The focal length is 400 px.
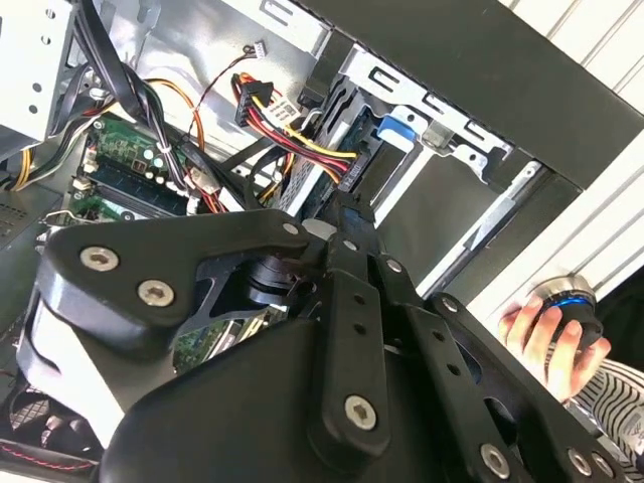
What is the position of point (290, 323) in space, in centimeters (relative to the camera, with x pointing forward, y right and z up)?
(8.4, -0.6, -1.8)

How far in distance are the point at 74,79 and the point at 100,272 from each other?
8.42 inches

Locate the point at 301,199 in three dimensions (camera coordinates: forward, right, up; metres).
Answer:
(0.207, -0.010, 0.021)

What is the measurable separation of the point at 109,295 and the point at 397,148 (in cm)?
15.0

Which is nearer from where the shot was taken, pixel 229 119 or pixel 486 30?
pixel 486 30

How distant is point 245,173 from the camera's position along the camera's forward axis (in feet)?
1.15

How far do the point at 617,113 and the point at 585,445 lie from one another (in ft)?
0.45

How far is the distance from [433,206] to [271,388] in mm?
236

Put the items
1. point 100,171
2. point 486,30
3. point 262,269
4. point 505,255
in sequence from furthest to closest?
point 100,171 → point 505,255 → point 486,30 → point 262,269

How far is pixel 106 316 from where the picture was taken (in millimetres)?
64

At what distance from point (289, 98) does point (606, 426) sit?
783 millimetres

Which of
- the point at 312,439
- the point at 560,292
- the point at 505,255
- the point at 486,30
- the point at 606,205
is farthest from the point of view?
the point at 560,292

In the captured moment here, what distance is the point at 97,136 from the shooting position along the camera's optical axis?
317 millimetres

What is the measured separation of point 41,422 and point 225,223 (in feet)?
1.18

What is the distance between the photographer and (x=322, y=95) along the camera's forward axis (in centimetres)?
15.7

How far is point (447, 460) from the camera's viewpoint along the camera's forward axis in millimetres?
67

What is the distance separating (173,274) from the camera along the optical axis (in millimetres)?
77

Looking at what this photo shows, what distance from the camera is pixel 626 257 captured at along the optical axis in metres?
0.42

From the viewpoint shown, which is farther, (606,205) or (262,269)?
(606,205)

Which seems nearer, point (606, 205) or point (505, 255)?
point (505, 255)

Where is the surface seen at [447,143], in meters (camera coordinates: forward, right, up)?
(0.187, 0.060, 0.045)

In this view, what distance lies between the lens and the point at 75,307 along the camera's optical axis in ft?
0.21

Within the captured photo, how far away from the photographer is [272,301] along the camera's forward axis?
109 millimetres
